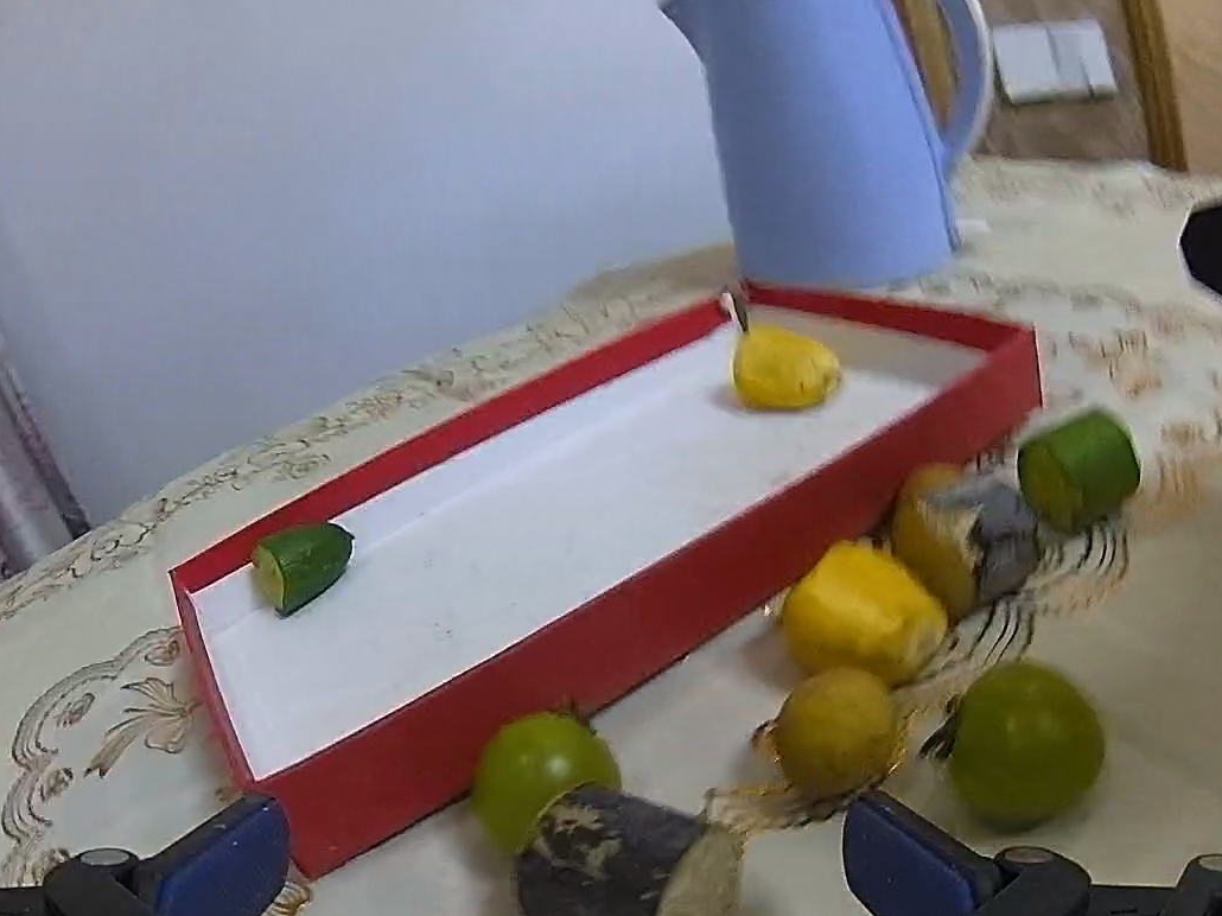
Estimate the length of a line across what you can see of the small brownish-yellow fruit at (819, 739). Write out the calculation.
Real size ≈ 3.1 cm
Edge pixels: (773, 760), (897, 705)
Size in pixels = sqrt((897 - 773)^2 + (760 - 705)^2) = 136 px
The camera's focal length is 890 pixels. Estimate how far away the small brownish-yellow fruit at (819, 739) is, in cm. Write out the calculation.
Depth = focal length * real size / size in pixels = 890 * 3.1 / 136 = 20.3 cm
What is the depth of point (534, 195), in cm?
106.4
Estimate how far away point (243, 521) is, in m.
0.458
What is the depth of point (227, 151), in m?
1.003
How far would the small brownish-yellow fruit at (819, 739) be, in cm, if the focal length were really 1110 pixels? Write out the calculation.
Depth = focal length * real size / size in pixels = 1110 * 3.1 / 136 = 25.3 cm
